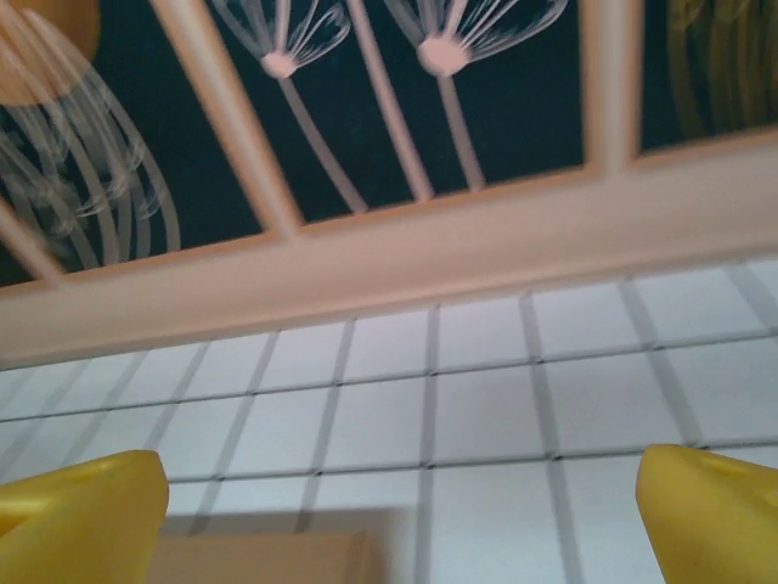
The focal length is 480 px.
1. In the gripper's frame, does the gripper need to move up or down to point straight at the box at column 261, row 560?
It's down in the gripper's frame.
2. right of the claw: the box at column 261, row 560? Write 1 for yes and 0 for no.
0
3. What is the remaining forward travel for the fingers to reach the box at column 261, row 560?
Still 16.6 centimetres.
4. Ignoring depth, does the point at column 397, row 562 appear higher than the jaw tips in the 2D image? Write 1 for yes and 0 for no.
0.
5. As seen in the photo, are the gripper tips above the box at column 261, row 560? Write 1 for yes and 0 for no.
1.
